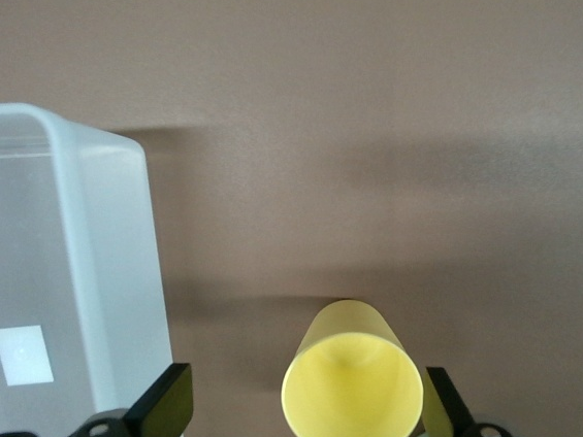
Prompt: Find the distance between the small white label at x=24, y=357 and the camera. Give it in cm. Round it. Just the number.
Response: 30

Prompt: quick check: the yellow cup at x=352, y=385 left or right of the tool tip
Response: right

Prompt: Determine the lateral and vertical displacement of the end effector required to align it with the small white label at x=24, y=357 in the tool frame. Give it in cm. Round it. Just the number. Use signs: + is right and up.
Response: [-22, -4]

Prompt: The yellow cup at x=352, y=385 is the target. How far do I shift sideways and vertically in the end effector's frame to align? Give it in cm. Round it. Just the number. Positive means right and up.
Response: [2, -5]

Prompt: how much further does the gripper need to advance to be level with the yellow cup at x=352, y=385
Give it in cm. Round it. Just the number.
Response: 11

